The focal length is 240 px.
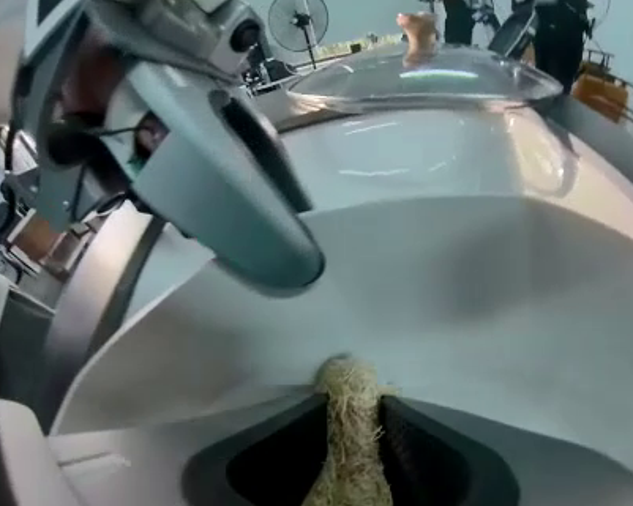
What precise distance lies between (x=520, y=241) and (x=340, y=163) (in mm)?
176

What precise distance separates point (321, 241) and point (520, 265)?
0.103 meters

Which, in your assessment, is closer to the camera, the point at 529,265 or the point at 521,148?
the point at 529,265

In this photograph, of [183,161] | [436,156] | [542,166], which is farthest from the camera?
[436,156]

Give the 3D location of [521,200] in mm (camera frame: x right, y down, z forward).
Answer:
(95, -27, 88)

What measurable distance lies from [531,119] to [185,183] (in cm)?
23.9

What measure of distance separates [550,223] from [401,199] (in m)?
0.074

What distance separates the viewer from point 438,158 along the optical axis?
0.683 ft

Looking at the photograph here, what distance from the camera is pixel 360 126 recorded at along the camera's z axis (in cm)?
21.5

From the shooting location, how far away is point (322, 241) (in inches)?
4.51

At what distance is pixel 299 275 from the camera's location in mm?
102

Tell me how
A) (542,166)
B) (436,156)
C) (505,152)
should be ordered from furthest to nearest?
(436,156) > (505,152) > (542,166)

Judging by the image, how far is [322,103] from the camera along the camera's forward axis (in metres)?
0.201

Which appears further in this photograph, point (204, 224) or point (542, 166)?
point (542, 166)

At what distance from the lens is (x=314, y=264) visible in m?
0.103

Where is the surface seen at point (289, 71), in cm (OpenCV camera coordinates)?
(-39.5, -229.6, 270.5)

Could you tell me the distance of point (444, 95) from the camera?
0.182 meters

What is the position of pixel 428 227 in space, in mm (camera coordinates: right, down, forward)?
(53, -13, 106)

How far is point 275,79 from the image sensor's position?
2692 mm

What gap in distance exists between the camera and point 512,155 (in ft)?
0.533

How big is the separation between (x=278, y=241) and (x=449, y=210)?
78mm

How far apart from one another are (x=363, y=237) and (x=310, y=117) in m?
0.164

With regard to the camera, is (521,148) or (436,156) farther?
(436,156)
